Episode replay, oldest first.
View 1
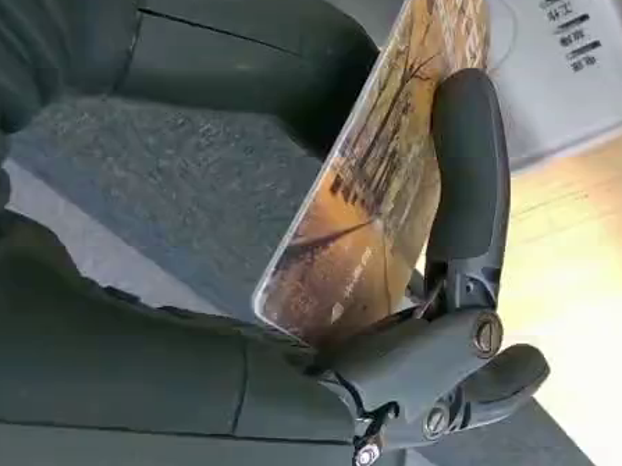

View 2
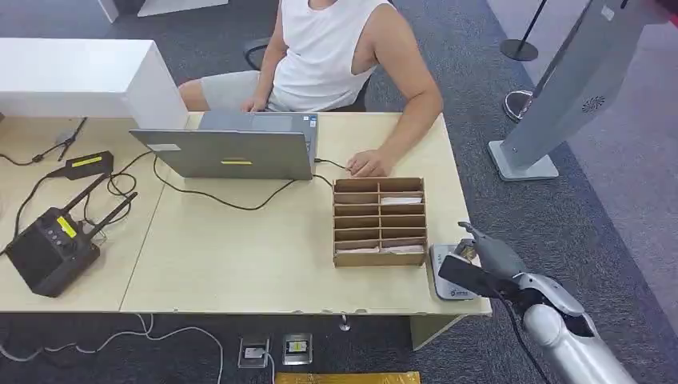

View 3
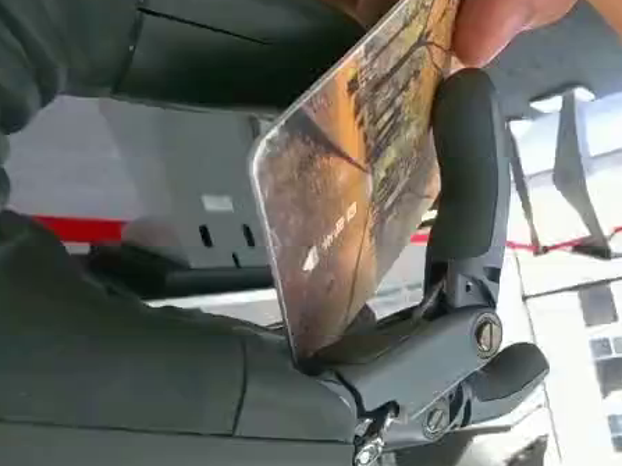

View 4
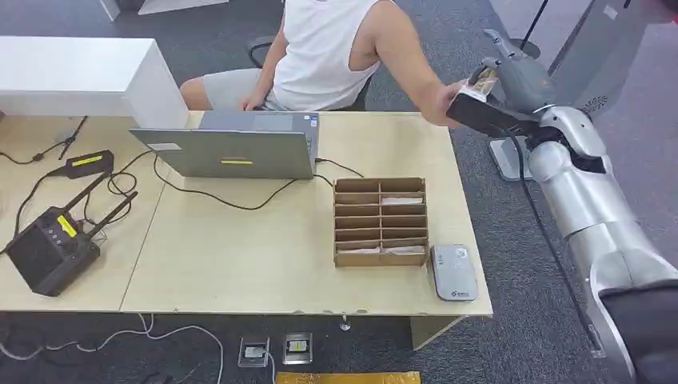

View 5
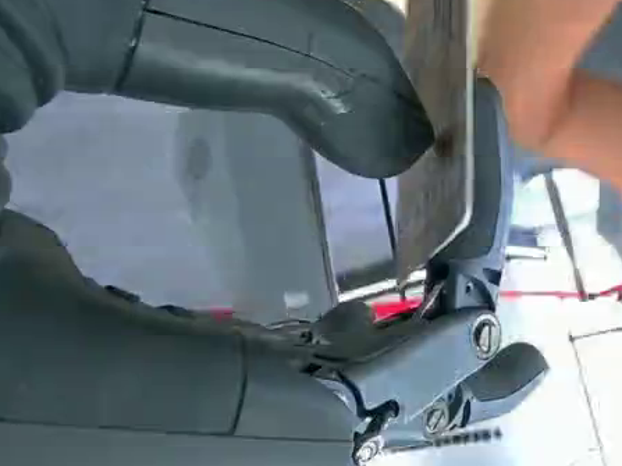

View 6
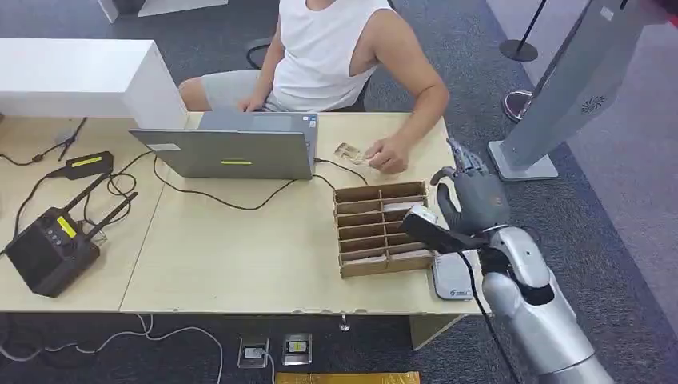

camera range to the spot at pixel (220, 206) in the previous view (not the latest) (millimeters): 1327
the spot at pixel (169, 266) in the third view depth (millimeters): 1050
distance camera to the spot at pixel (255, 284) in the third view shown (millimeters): 1114
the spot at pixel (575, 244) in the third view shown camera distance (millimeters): 3114
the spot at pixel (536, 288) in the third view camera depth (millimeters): 4575
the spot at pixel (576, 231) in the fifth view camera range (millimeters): 3445
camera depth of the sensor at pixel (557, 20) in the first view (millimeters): 137
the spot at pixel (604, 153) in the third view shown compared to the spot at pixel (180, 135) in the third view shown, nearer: spot at pixel (180, 135) in the third view shown
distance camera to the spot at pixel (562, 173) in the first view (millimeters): 206
